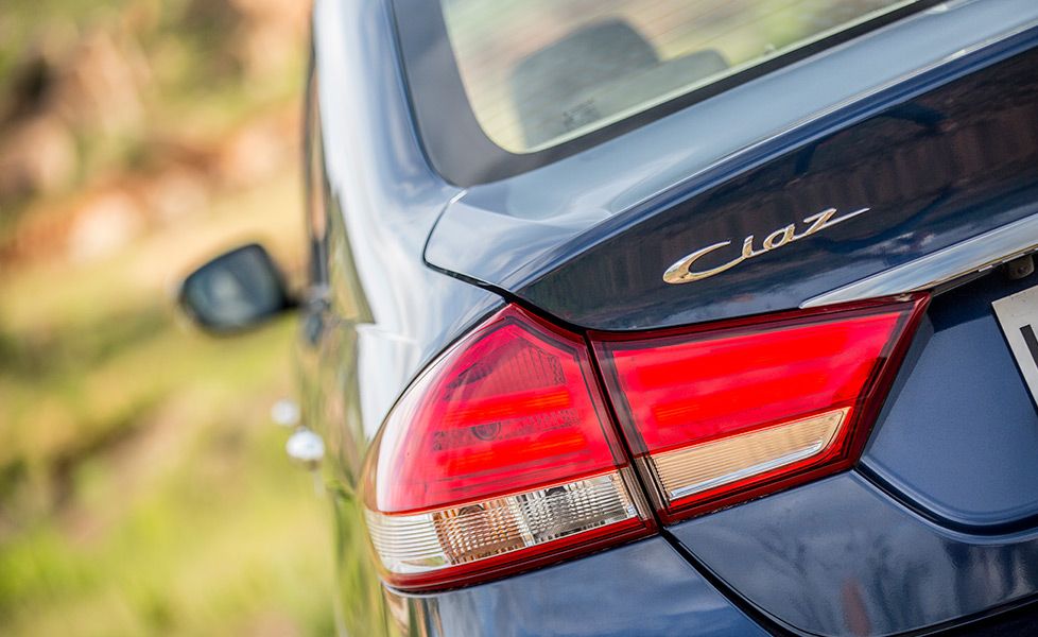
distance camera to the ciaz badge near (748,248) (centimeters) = 126.6
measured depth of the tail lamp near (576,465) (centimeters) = 132.5
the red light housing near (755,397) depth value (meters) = 1.291
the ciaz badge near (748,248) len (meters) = 0.166
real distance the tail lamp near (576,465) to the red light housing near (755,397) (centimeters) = 15.4
